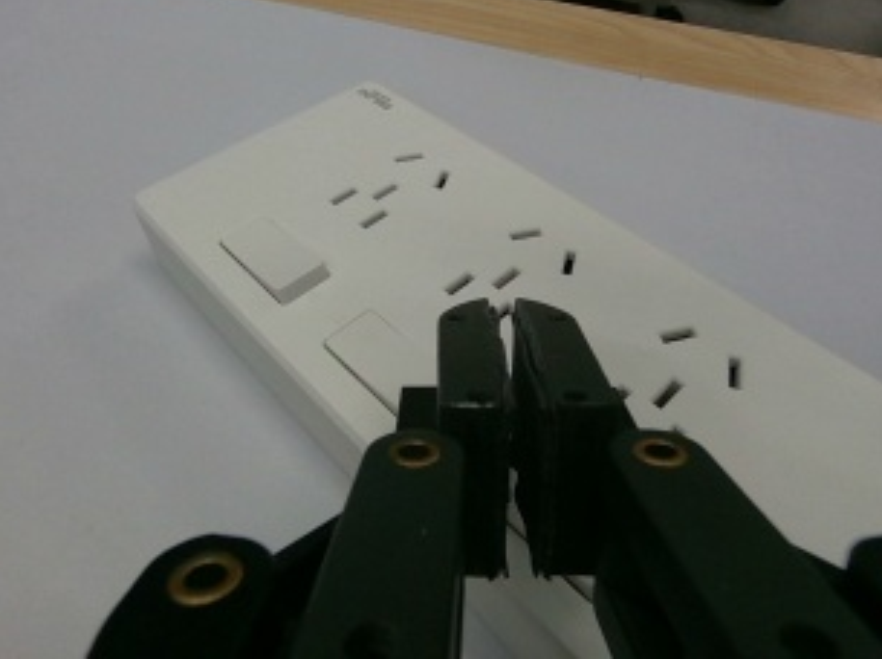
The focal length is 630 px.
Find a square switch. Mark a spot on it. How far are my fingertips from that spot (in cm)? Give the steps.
Where the fingertips would meet: pixel (496, 348), depth ≈ 11.2 cm
Square switch: pixel (273, 258), depth ≈ 14.9 cm
Ahead = object depth − fingertip depth = 14.9 − 11.2 = 3.7 cm
Right of the fingertips ≈ -5.0 cm
Down from the fingertips ≈ -1.9 cm
Straight-line distance = √(ahead² + right² + down²) = √(3.7² + (-5.0)² + (-1.9)²) = 6.5 cm
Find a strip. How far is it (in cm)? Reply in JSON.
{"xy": [643, 325], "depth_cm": 13.6}
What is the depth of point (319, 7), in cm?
33.9
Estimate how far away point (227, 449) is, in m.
0.146
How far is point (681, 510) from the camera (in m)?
0.060
